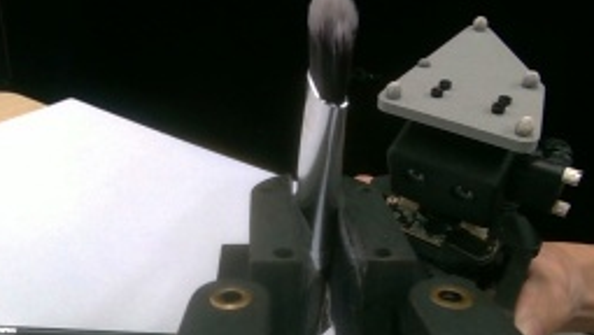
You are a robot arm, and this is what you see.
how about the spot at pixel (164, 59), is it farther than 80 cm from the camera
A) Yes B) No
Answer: A
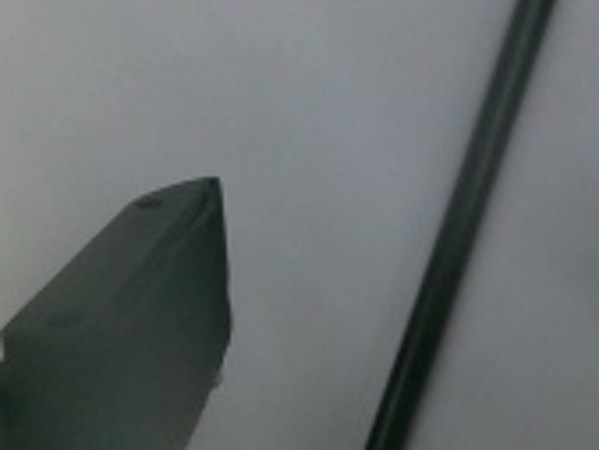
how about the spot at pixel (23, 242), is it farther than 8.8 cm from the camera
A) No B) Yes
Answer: B
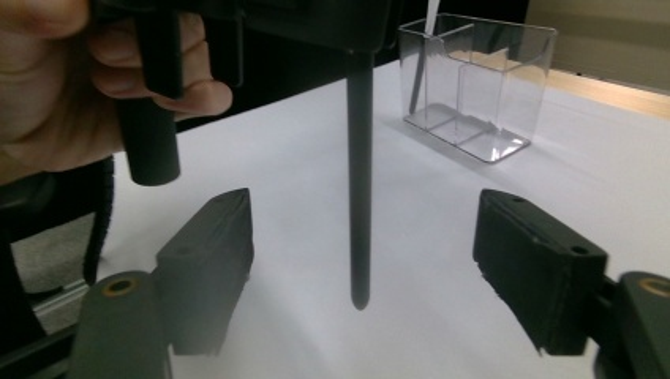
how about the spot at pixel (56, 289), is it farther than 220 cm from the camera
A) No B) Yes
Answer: A
